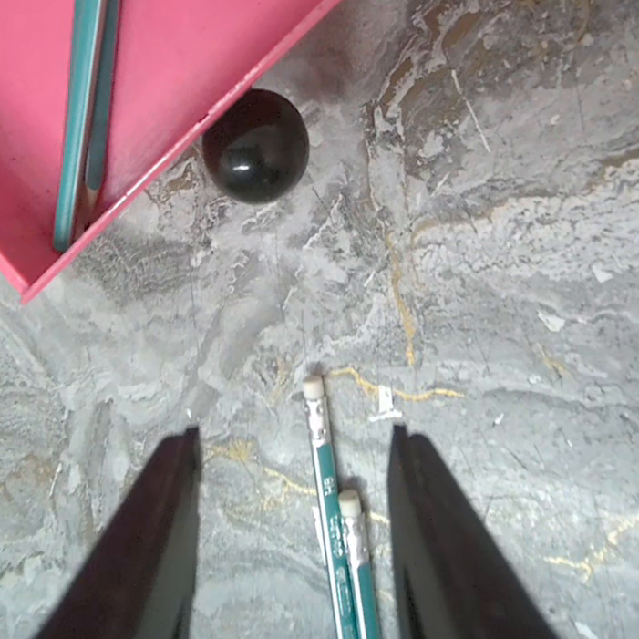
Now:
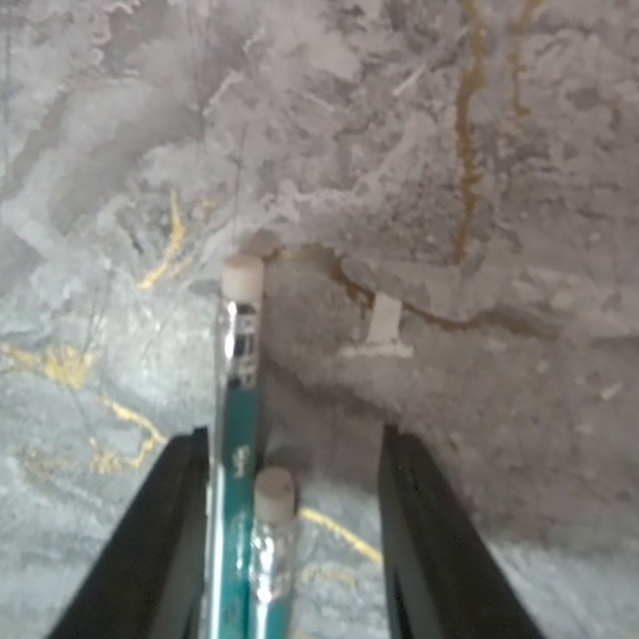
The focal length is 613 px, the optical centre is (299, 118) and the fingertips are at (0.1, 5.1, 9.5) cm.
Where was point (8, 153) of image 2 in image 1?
[198, 342]
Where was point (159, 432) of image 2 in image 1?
[289, 480]
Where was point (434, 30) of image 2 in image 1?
[375, 254]
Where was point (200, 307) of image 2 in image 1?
[297, 407]
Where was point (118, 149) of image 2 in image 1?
[247, 332]
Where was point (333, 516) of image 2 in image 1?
[383, 514]
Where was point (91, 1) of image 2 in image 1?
[225, 264]
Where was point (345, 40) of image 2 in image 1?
[338, 264]
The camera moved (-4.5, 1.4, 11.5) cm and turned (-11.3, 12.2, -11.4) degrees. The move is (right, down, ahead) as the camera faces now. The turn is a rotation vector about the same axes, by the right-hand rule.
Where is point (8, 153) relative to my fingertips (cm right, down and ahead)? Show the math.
Same point in image 1: (198, 342)
Lens distortion: small, but non-square pixels can throw off triangulation
Estimated depth ≈ 11.3 cm
Right of the camera = (x - centre x) · depth / focal length = (8 - 299) · 11.3 / 613 = -5.4 cm
Down from the camera = (y - centre y) · depth / focal length = (153 - 118) · 11.3 / 613 = 0.6 cm
From the fingertips = (right, down, depth) - fingertips = (-5.4, 0.6, 11.3) - (0.1, 5.1, 9.5) = (-5.5, -4.5, 1.8) cm
Between the fingers? no
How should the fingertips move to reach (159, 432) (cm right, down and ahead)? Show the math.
Same point in image 1: (289, 480)
Lens distortion: small, but non-square pixels can throw off triangulation
Estimated depth ≈ 11.4 cm
Right of the camera ≈ -2.6 cm
Down from the camera ≈ 5.5 cm
From the fingertips = (right, down, depth) - fingertips = (-2.6, 5.5, 11.4) - (0.1, 5.1, 9.5) = (-2.7, 0.4, 1.9) cm
Between the fingers? maybe
